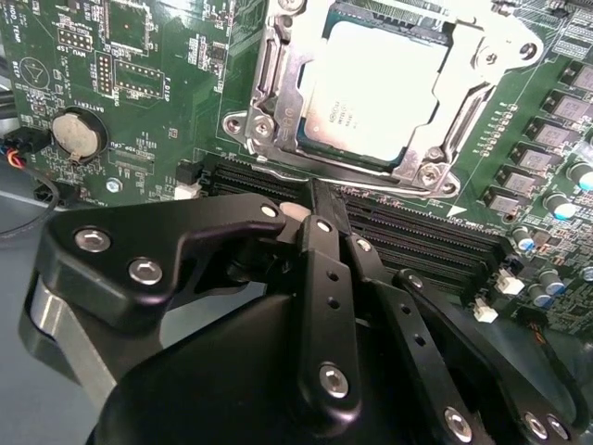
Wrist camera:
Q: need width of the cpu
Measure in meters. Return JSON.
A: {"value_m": 0.05}
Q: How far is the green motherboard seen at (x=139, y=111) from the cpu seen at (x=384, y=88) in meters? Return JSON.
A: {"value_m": 0.10}
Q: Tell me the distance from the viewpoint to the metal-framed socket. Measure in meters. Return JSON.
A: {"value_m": 0.14}
